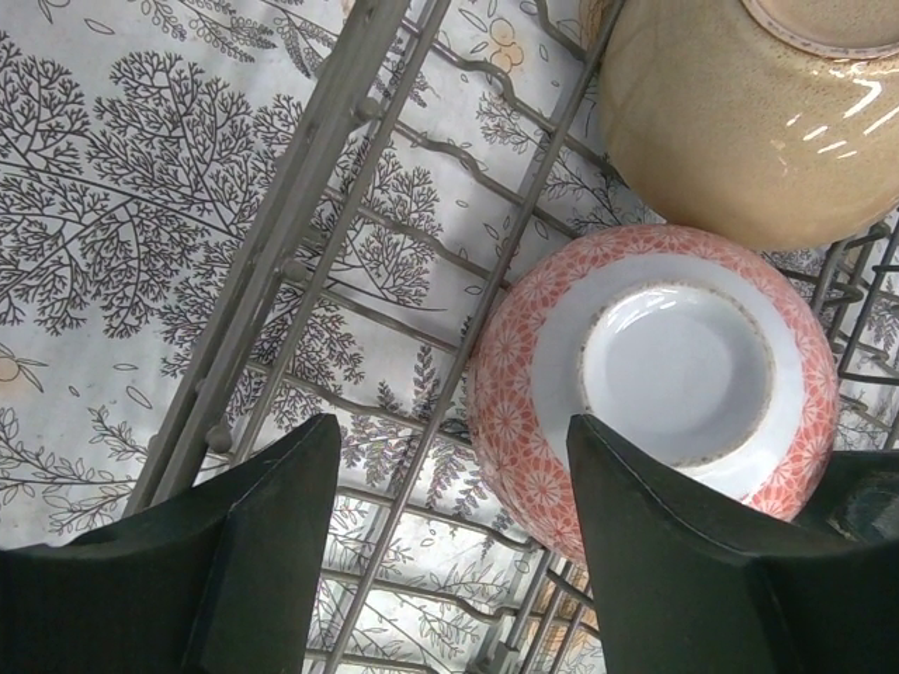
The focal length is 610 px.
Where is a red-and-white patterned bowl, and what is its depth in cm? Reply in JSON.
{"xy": [653, 333], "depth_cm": 15.2}
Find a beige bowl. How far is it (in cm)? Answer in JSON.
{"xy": [787, 106], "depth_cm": 15.5}
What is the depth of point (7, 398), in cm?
16.0
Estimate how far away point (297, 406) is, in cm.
19.5
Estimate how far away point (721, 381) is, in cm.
14.9
